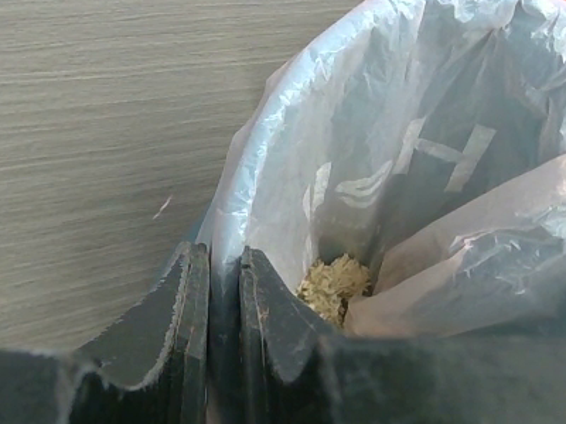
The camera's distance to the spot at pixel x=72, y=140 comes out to 15.9 inches.
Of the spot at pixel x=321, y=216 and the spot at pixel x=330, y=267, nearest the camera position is the spot at pixel x=321, y=216.
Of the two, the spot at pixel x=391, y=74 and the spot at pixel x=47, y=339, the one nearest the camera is the spot at pixel x=391, y=74.
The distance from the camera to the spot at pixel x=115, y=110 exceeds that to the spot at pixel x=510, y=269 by 5.6 inches.
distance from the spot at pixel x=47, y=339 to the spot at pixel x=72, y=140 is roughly 5.7 inches
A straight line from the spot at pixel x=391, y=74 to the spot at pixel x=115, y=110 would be 10.8 inches long.
